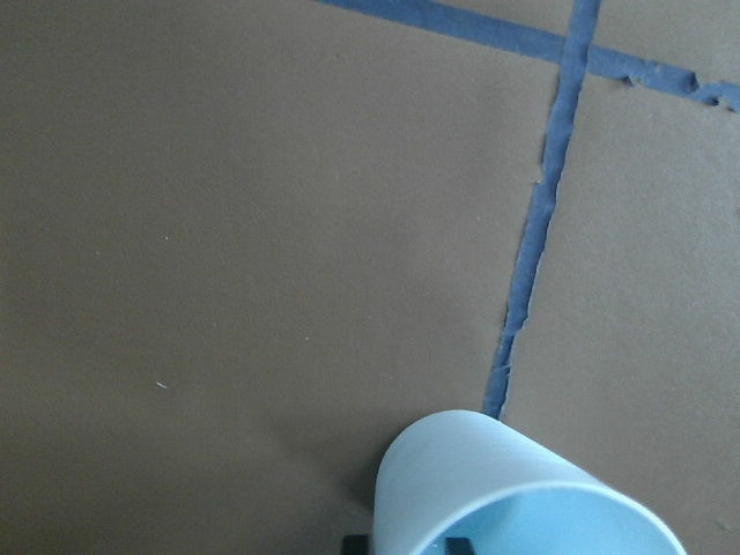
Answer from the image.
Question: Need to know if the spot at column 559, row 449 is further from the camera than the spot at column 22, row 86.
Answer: Yep.

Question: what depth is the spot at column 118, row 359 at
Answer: 18.4 centimetres.

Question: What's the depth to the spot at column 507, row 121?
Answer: 19.2 centimetres.

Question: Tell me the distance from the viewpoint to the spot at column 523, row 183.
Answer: 19.5 centimetres.

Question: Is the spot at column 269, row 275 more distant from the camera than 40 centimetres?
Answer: Nope.

